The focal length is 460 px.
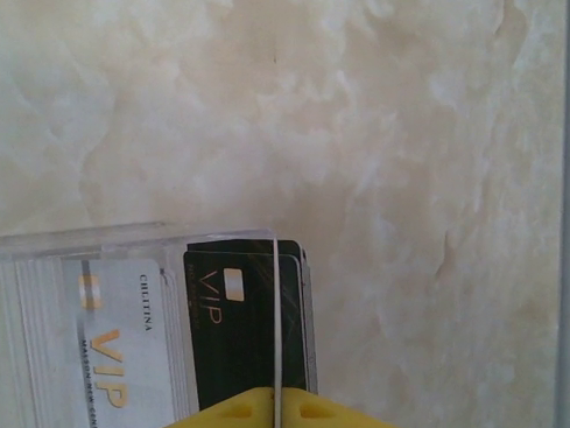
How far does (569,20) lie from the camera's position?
338 millimetres

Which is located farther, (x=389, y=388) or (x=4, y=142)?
(x=389, y=388)

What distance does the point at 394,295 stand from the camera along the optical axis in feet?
0.85

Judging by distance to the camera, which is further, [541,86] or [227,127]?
[541,86]

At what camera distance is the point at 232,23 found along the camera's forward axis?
21.1cm

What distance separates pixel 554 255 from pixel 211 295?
28.3 centimetres

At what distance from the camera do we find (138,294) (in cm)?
14.0

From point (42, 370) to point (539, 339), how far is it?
31.8 cm

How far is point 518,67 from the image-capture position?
0.31 meters

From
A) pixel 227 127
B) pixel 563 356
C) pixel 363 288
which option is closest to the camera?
pixel 227 127

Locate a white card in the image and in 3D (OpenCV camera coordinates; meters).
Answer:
(119, 353), at (-0.053, 0.045, 0.143)

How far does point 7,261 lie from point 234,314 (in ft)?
0.30

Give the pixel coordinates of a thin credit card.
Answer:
[275, 307]

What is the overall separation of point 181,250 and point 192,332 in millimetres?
28

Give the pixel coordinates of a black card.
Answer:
[247, 329]

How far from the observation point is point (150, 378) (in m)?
0.14

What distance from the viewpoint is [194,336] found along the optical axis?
0.486 ft

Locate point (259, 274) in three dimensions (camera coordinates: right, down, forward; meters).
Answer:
(-0.008, 0.019, 0.144)

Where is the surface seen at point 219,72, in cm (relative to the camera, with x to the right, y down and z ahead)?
(-2.9, -6.3, 20.8)

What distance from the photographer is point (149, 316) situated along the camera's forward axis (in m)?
0.14
